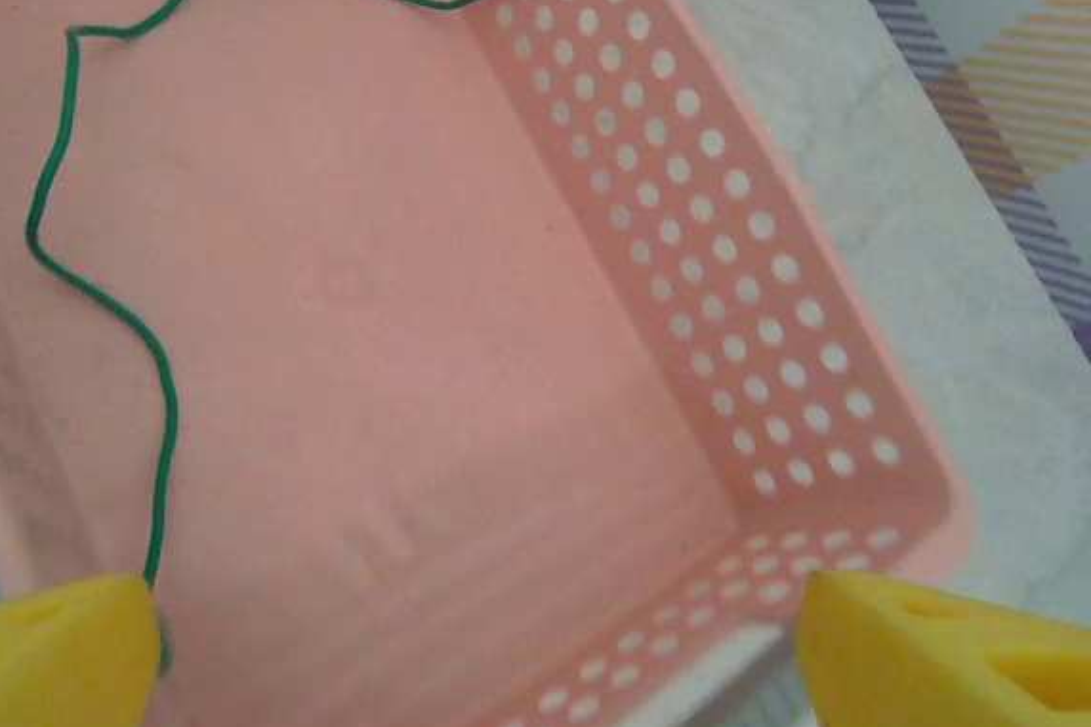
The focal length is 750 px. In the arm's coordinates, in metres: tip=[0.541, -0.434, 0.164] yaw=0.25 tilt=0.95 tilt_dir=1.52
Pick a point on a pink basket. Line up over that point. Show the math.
Pink basket: at (546, 397)
Where the gripper would land: (290, 648)
Offset right in the image ≈ 0.077 m
Offset up in the image ≈ 0.080 m
Image right, in the arm's axes = (cos(yaw), sin(yaw)) = (cos(0.25), sin(0.25)) = (0.969, 0.247)
Image up, in the arm's axes = (-sin(yaw), cos(yaw)) = (-0.247, 0.969)
Move = offset right · image right + offset up · image up = 0.077 · (0.969, 0.247) + 0.080 · (-0.247, 0.969) = (0.055, 0.097) m
Target = tip + move = (0.541, -0.434) + (0.055, 0.097) = (0.596, -0.337) m
Distance to move = √(0.055² + 0.097²) = 0.112 m
Already lined up (within 0.02 m)? 0.112 ≥ 0.02, so no
